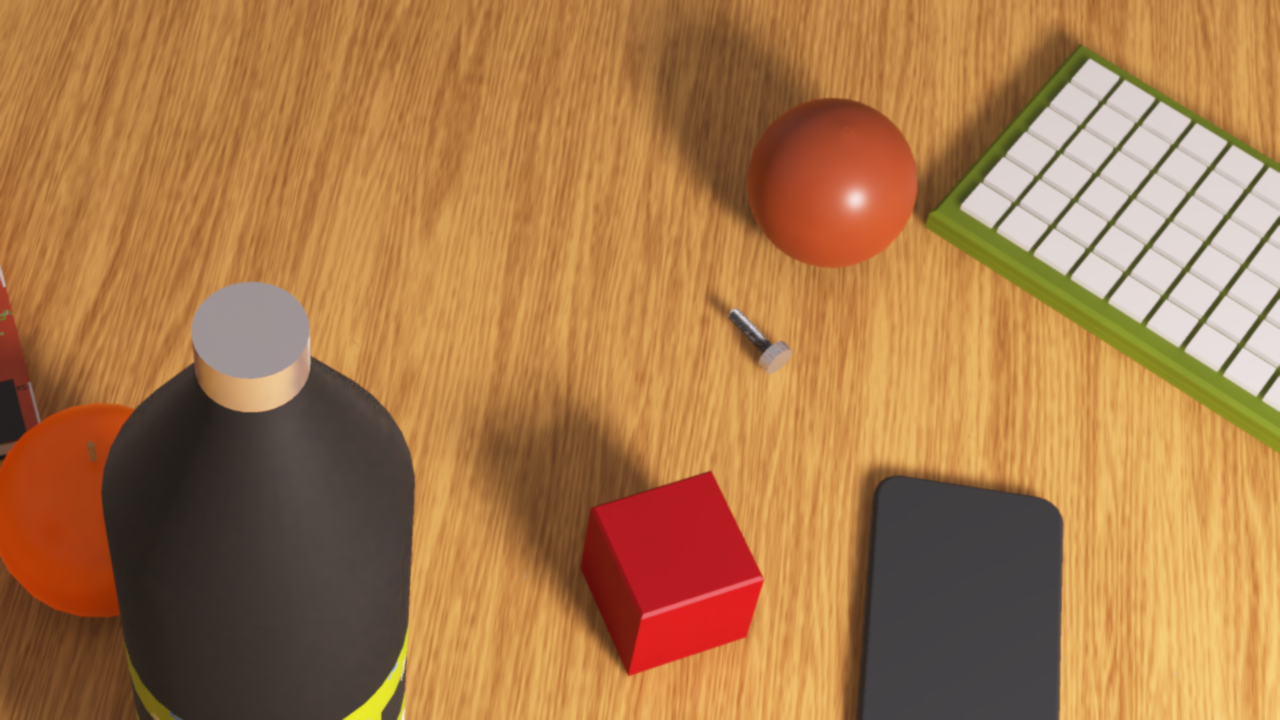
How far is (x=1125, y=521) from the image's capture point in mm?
973

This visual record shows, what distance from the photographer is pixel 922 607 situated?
93.2 centimetres

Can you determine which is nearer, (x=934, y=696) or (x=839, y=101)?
(x=934, y=696)

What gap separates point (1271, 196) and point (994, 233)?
130 mm

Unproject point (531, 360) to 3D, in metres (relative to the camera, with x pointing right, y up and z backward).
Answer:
(-0.045, 0.000, -0.987)

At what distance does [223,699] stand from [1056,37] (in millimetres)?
585

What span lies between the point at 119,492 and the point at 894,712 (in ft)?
1.178

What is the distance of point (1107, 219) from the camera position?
1041 mm

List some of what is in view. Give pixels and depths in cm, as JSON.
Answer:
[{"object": "ball", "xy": [832, 182], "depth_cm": 97.3}, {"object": "cube", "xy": [670, 572], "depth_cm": 88.1}]

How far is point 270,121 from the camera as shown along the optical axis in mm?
1041

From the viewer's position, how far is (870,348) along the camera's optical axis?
1.008 m

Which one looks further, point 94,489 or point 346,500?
point 94,489

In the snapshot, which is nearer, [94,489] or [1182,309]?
[94,489]

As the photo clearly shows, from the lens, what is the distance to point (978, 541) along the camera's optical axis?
3.121 ft

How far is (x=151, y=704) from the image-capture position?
728 mm

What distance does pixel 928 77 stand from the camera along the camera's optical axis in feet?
3.592

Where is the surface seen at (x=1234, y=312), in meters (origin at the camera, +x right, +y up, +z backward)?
(0.254, 0.020, -1.017)

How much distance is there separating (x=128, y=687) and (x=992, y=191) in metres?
0.425
